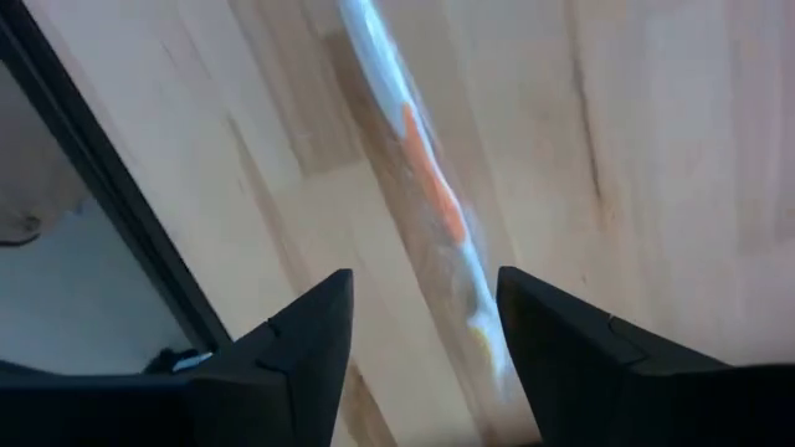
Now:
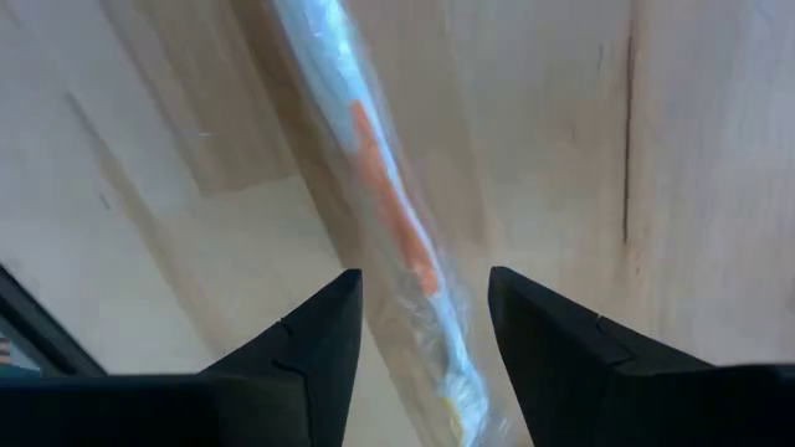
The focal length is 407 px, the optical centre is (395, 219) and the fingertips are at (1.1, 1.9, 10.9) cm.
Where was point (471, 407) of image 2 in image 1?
[495, 339]
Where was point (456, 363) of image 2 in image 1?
[482, 301]
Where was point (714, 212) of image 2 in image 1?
[663, 173]
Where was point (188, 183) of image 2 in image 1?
[296, 169]
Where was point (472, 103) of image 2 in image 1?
[479, 100]
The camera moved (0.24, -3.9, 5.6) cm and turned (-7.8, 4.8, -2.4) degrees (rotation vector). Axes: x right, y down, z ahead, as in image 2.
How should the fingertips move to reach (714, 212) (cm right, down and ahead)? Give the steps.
Same point in image 1: (663, 173)
Lens distortion: small
Corrected for the turn = (663, 173) rotated by (7.8, -4.8, 2.4) degrees = (625, 130)
Parallax in x = 625 - 714 = -89 px
Pixels from centre = 625 - 395 = 230 px
Depth = (focal length · move right - pixels from centre · move ahead) / parallax = (407 · 0.24 - 230 · 5.6) / (-89) = (97.68 - 1288) / (-89) = -1190.32 / (-89) = 13.4 cm
Right of the camera ≈ 10.7 cm
Down from the camera ≈ -0.2 cm
From the fingertips = (right, down, depth) - fingertips = (10.7, -0.2, 13.4) - (1.1, 1.9, 10.9) = (9.6, -2.1, 2.5) cm
Would the fingertips close on that exact spot? no
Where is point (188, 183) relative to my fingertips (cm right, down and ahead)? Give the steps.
Same point in image 1: (296, 169)
Lens distortion: small
Corrected for the turn = (296, 169) rotated by (7.8, -4.8, 2.4) degrees = (259, 104)
Parallax in y = 104 - 183 = -79 px
Pixels from centre = 104 - 219 = -115 px
Depth = (focal length · move down - pixels from centre · move ahead) / parallax = (407 · (-3.9) - (-115) · 5.6) / (-79) = (-1587.3 - (-644)) / (-79) = -943.3 / (-79) = 11.9 cm
Right of the camera = (x - centre x) · depth / focal length = (188 - 395) · 11.9 / 407 = -6.1 cm
Down from the camera = (y - centre y) · depth / focal length = (183 - 219) · 11.9 / 407 = -1.1 cm
From the fingertips = (right, down, depth) - fingertips = (-6.1, -1.1, 11.9) - (1.1, 1.9, 10.9) = (-7.2, -3.0, 1.0) cm
Would the fingertips close on that exact spot? no
